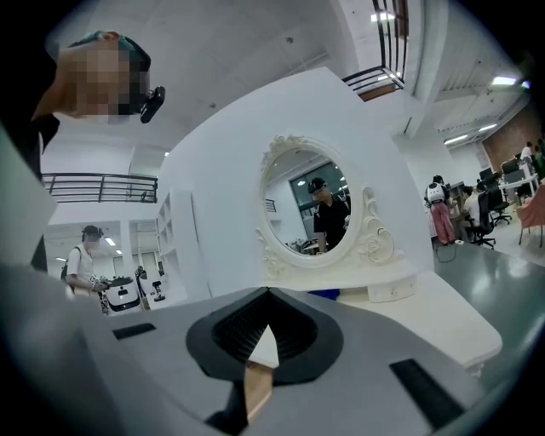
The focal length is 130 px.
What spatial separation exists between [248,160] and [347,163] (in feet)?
2.023

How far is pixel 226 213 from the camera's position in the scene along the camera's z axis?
3.188ft

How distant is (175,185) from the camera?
1.736 metres

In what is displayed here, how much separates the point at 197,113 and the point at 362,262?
221.35 inches

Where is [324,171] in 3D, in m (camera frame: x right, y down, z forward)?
(0.269, -0.257, 0.564)

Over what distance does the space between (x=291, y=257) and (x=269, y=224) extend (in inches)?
8.97

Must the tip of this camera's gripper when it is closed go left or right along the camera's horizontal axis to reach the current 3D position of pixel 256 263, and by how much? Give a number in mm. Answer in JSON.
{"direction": "left", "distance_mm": 73}

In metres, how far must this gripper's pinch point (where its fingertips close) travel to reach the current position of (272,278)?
0.661

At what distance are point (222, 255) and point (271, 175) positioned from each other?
74.7 cm

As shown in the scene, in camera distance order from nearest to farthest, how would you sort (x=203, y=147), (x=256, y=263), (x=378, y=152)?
(x=378, y=152)
(x=256, y=263)
(x=203, y=147)

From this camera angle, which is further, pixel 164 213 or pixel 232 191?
pixel 164 213

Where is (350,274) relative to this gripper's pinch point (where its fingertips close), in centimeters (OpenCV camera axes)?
(34.9, 15.6, 36.2)

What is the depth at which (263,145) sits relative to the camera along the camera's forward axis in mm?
737

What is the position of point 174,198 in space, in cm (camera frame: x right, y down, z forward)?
(-102.1, -28.4, 120.2)

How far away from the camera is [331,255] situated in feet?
1.742

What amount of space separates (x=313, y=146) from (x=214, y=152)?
0.965 m

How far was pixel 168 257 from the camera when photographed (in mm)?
1484

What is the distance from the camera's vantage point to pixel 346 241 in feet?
1.629

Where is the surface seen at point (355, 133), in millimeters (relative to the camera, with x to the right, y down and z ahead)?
(395, -419, 448)

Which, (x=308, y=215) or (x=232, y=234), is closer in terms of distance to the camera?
(x=308, y=215)

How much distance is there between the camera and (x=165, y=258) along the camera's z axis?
145.2 centimetres

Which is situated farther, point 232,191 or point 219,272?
point 219,272

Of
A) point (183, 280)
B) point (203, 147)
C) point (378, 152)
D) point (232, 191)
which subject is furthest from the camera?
point (203, 147)

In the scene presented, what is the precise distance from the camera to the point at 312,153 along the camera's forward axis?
58.1cm

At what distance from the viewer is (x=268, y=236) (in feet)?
2.373

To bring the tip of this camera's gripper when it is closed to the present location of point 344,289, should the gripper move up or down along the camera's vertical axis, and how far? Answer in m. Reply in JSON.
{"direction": "down", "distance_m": 0.225}

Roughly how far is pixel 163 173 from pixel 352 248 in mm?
3737
